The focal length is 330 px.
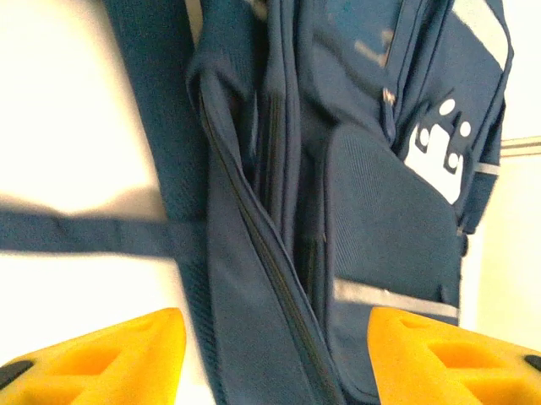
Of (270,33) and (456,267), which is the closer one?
(270,33)

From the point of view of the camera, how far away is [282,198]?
178 millimetres

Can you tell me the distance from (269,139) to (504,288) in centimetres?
68.8

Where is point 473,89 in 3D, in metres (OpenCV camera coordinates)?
(0.196, -0.107, 0.318)

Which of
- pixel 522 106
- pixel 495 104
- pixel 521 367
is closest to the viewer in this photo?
pixel 521 367

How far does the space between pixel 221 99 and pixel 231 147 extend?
0.99 inches

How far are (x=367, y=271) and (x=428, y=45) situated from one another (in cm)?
19.3

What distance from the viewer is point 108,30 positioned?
189 millimetres

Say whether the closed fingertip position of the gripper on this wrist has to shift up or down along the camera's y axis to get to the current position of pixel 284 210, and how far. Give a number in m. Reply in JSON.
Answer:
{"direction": "up", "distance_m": 0.029}

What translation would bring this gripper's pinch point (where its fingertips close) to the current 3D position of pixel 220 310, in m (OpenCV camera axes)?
(-0.031, 0.027, 0.095)

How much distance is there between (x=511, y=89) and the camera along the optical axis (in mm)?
527

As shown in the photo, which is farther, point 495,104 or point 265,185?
point 495,104

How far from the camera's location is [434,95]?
0.282 m

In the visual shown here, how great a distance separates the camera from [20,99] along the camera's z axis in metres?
0.165

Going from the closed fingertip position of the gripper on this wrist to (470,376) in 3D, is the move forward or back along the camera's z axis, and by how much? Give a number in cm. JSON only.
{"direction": "back", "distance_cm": 3.5}

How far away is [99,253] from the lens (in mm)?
186

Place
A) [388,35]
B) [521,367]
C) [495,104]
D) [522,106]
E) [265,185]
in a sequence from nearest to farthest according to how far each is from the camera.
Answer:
[521,367], [265,185], [388,35], [495,104], [522,106]

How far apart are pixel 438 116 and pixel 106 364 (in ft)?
1.033

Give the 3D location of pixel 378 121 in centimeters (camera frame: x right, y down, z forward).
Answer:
(8.3, -6.2, 25.8)

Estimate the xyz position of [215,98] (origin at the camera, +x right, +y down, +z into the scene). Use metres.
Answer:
(-0.026, -0.049, 0.159)

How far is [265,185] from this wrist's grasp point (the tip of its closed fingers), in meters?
0.094

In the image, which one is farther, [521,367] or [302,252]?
[302,252]

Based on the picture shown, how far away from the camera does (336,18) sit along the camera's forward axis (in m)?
0.216

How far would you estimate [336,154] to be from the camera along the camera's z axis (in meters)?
0.198

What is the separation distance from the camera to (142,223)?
0.192 meters

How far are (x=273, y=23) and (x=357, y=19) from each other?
0.083 meters

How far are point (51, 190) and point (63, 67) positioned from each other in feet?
0.216
